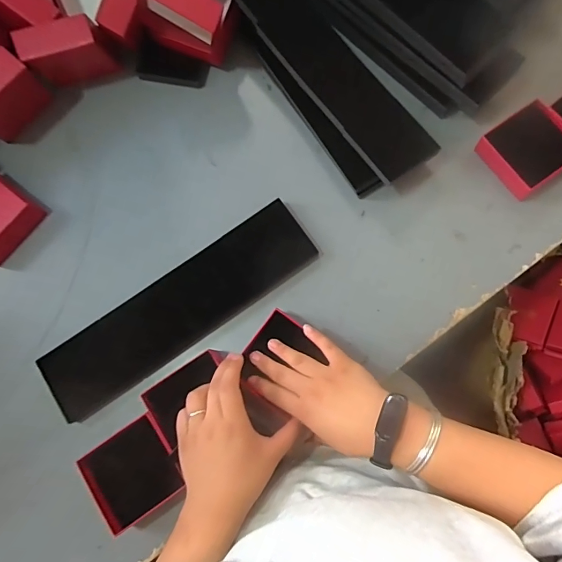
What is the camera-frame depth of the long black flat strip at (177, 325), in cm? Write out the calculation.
Opposite edges: (52, 396), (302, 227)
Actual size across the line of sight: about 35.0 cm
Apparent size = sqrt((302 - 52)^2 + (396 - 227)^2) = 302 px
Focal length: about 420 px
Distance = focal length * actual size / apparent size = 420 * 35.0 / 302 = 48.7 cm
